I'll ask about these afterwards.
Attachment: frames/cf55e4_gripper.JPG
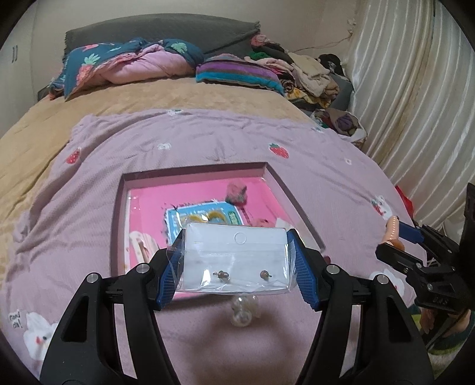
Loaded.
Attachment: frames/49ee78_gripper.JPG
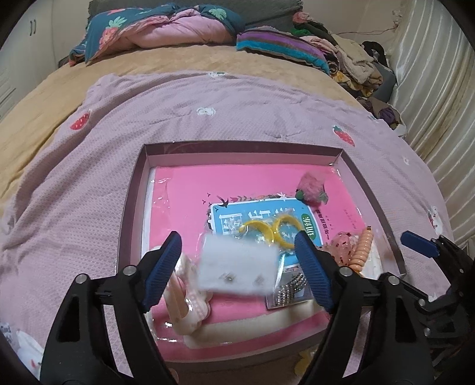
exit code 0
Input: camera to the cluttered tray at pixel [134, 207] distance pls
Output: 161mm.
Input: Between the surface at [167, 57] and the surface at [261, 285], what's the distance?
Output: 860mm.
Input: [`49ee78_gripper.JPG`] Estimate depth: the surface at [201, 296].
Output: 121mm.
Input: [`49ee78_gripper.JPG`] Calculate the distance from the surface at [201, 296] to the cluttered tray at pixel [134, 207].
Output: 106mm.
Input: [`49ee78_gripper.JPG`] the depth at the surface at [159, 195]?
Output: 198mm.
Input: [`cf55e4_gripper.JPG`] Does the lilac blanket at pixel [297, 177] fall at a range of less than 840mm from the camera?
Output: Yes.
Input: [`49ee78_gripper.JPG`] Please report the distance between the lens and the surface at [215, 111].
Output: 307mm.
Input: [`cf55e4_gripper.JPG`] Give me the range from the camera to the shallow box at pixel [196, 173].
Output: 349mm.
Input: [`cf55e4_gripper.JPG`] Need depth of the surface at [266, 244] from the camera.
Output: 106mm.
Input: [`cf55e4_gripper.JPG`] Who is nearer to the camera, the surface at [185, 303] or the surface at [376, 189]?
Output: The surface at [185, 303].
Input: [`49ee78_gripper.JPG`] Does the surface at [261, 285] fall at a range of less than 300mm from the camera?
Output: Yes.
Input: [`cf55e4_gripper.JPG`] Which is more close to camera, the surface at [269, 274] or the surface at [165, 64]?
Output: The surface at [269, 274].
